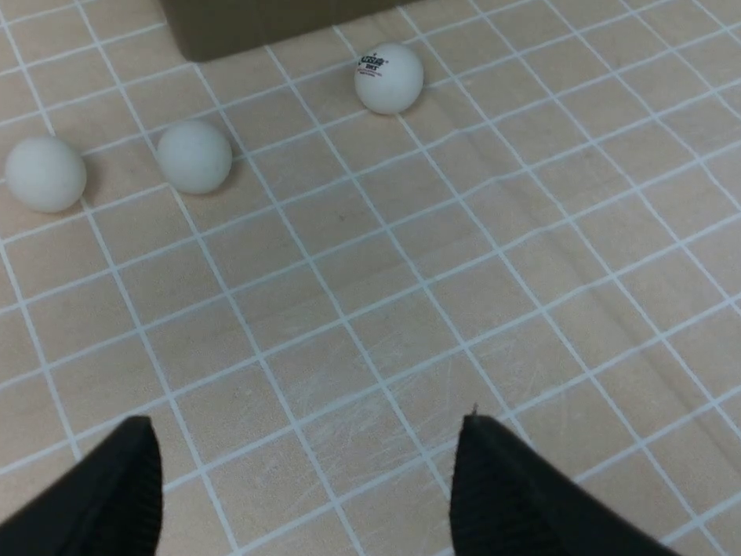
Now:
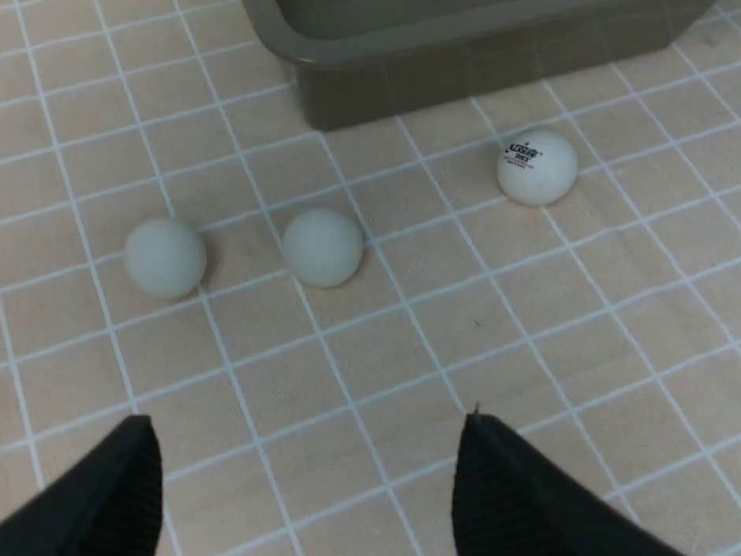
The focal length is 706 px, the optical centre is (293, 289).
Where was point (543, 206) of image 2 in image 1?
[398, 115]
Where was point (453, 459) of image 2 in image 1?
[319, 331]
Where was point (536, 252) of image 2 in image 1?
[393, 154]
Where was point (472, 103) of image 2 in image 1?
[335, 30]
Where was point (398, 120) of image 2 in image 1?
[268, 49]
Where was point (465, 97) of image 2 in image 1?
[327, 25]
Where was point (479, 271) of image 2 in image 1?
[343, 174]
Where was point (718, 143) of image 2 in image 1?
[556, 53]
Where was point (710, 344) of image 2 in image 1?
[547, 220]
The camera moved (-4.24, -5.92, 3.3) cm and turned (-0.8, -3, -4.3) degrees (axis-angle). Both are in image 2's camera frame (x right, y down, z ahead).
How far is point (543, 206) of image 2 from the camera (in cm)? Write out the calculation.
Same point in image 1: (398, 115)
Lens distortion: small
Without the rotation = (398, 115) rotated by (0.8, 3, 4.3) degrees = (450, 113)
Disparity in x = 450 − 543 = -93 px
Pixels from centre = 450 − 293 = 157 px
Depth = (focal length × move right − pixels from centre × move ahead) ÷ disparity = (706 × (-4.24) − 157 × 3.3) ÷ (-93) = (-2993.44 − 518.1) ÷ (-93) = -3511.54 ÷ (-93) = 37.8 cm
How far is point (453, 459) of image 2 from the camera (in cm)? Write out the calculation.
Same point in image 1: (319, 331)
Lens distortion: small
Without the rotation = (319, 331) rotated by (0.8, 3, 4.3) degrees = (353, 324)
Disparity in y = 324 − 459 = -135 px
Pixels from centre = 324 − 289 = 35 px
Depth = (focal length × move down − pixels from centre × move ahead) ÷ disparity = (706 × (-5.92) − 35 × 3.3) ÷ (-135) = (-4179.52 − 115.5) ÷ (-135) = -4295.02 ÷ (-135) = 31.8 cm
